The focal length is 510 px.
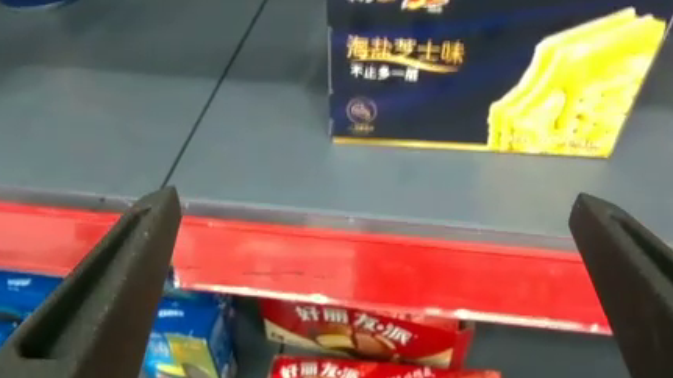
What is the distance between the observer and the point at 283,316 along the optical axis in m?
0.597

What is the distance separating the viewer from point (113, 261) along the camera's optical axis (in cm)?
9.6

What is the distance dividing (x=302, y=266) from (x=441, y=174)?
8.8cm

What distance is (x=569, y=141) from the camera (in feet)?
0.906

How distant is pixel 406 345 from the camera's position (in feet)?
1.838

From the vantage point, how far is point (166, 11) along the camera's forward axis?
423mm

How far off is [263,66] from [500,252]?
0.208 metres

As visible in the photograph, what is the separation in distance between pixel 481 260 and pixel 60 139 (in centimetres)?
24.5

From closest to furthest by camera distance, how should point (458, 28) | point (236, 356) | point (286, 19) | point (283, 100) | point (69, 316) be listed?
point (69, 316) < point (458, 28) < point (283, 100) < point (286, 19) < point (236, 356)

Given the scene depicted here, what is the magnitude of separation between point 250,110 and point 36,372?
0.260 metres

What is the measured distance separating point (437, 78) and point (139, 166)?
166 millimetres

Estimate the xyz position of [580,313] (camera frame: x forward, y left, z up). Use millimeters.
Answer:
(245, -120, -61)

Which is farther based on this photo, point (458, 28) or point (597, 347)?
point (597, 347)

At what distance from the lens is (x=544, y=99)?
0.260 metres

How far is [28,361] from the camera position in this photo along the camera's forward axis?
7.3 centimetres

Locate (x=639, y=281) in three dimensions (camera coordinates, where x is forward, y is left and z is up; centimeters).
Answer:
(9.3, -5.6, -1.7)

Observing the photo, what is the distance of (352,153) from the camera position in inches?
11.20

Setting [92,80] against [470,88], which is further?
[92,80]

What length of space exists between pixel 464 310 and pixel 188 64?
0.815 ft

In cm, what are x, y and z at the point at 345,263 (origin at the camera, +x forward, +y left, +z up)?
(24.8, -0.5, -3.7)

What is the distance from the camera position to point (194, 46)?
1.253ft

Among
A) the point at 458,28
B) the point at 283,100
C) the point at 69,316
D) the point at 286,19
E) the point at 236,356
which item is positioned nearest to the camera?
the point at 69,316

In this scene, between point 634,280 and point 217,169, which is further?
point 217,169
